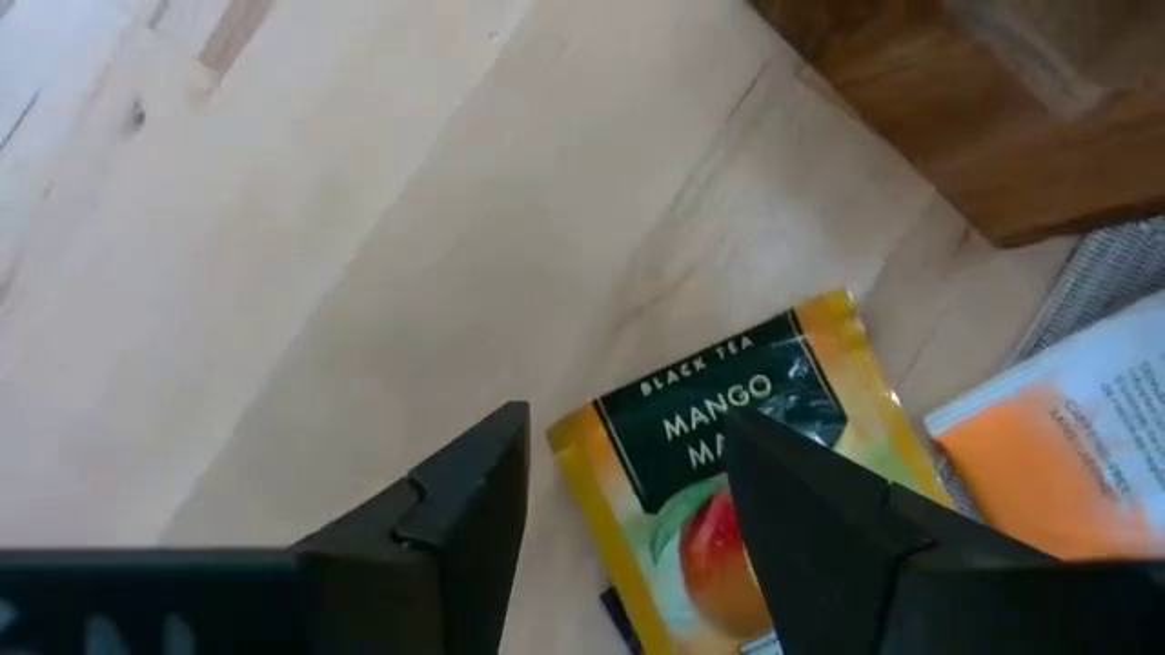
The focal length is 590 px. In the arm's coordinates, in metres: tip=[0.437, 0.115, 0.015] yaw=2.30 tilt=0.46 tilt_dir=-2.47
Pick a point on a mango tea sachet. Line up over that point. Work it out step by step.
Mango tea sachet: pixel (667, 463)
Where the gripper would land: (640, 435)
Gap right in the image ~ 0.005 m
Gap up in the image ~ -0.005 m
Image right, in the arm's axes = (cos(yaw), sin(yaw)) = (cos(2.30), sin(2.30)) = (-0.666, 0.746)
Image up, in the arm's axes = (-sin(yaw), cos(yaw)) = (-0.746, -0.666)
Move = gap right * image right + gap up * image up = 0.005 * (-0.666, 0.746) + (-0.005) * (-0.746, -0.666) = (0.000, 0.007) m
Target = tip + move = (0.437, 0.115) + (0.000, 0.007) = (0.437, 0.122) m
Length of the move = sqrt(0.000**2 + 0.007**2) = 0.007 m
Already lined up (within 0.02 m)? 0.007 < 0.02, so yes
